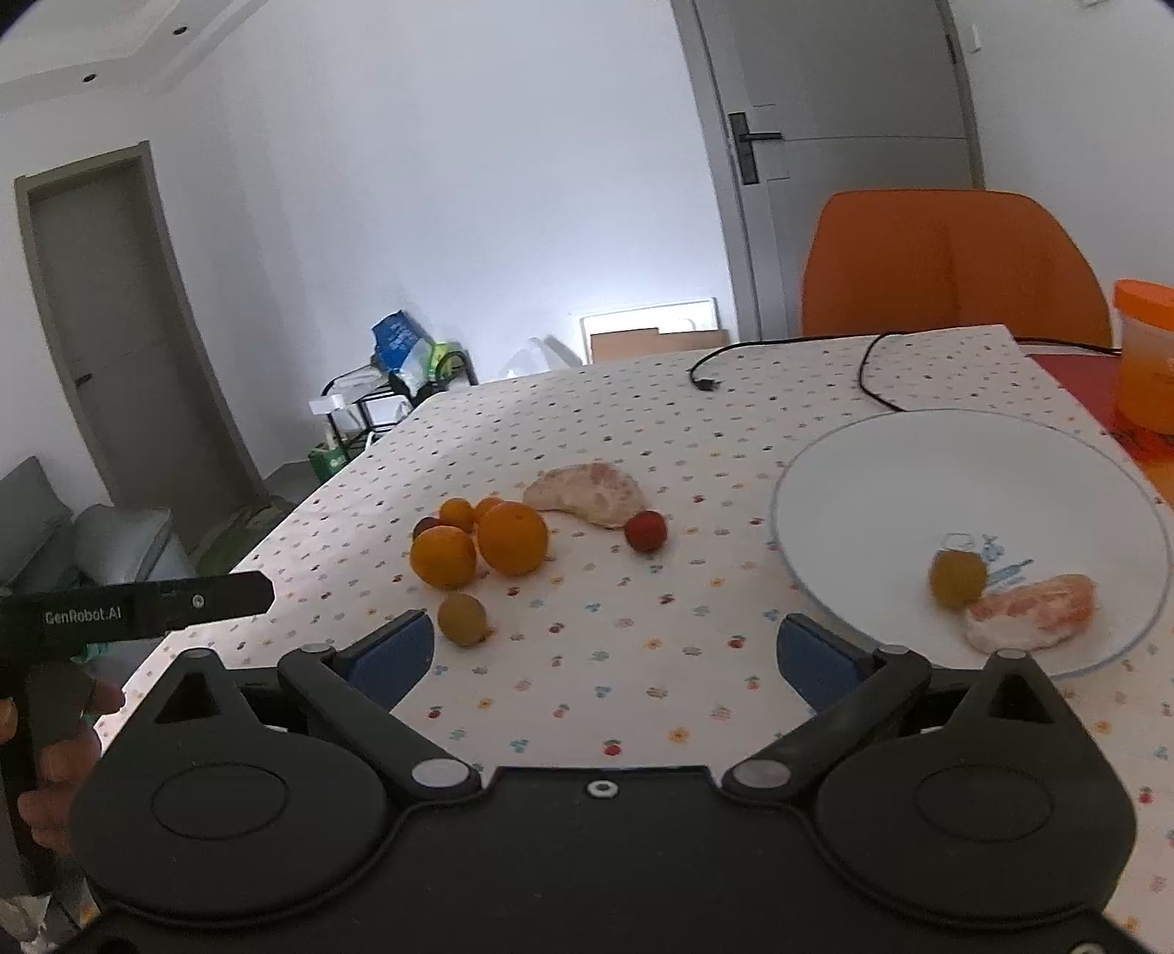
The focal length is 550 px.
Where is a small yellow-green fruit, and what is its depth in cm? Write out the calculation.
Position in the image: (463, 618)
Edges: (443, 600), (484, 641)
Span in the image = sqrt((484 - 443)^2 + (641 - 600)^2) = 58 px
Actual span ≈ 3.0 cm
Distance from the camera = focal length * actual span / span in the image = 550 * 3.0 / 58 = 28.4 cm
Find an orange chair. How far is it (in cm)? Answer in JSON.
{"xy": [947, 265], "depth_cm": 63.0}
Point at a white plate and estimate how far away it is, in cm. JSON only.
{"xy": [881, 478], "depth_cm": 28.2}
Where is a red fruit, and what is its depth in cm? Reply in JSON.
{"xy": [646, 531], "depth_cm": 30.1}
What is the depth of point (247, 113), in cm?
161.4
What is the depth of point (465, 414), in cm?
59.2
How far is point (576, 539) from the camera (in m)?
0.34
